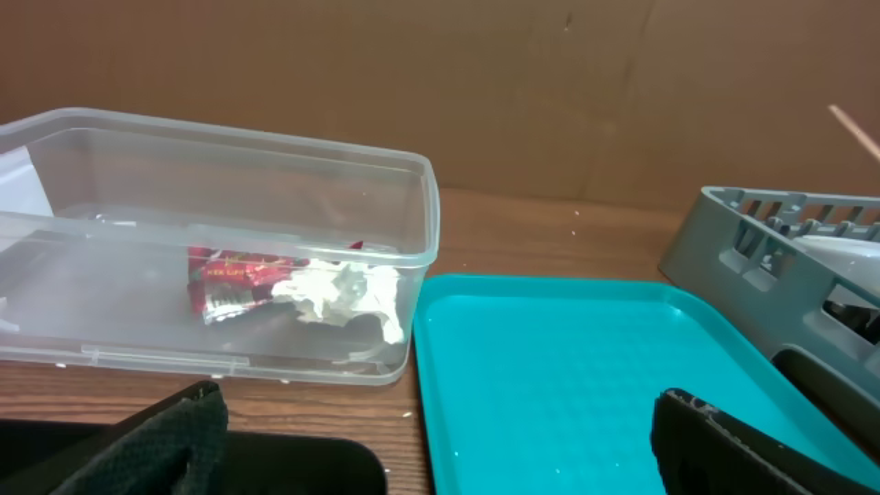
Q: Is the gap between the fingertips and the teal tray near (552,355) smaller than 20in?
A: Yes
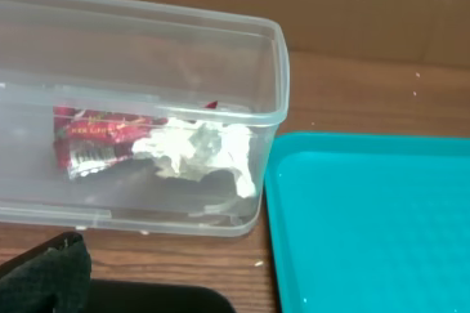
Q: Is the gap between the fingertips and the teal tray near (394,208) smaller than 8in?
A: No
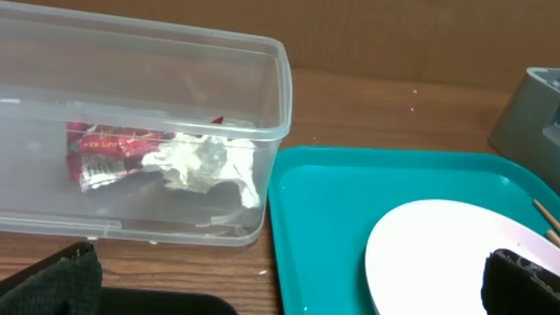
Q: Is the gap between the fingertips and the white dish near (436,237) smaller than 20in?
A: Yes
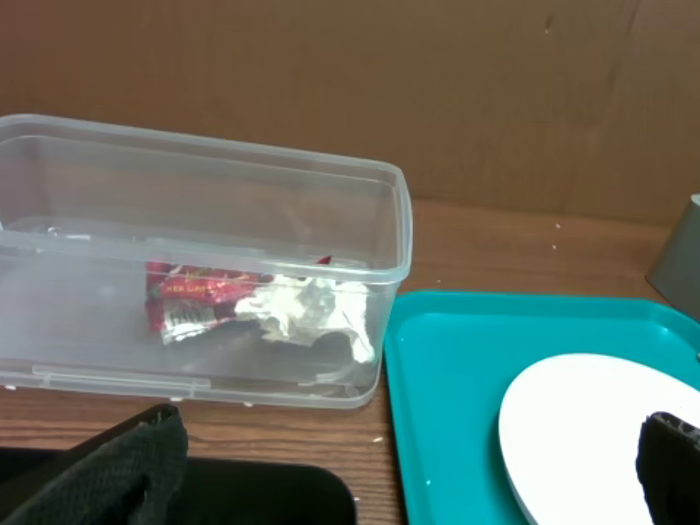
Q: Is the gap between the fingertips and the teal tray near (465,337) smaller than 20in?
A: Yes
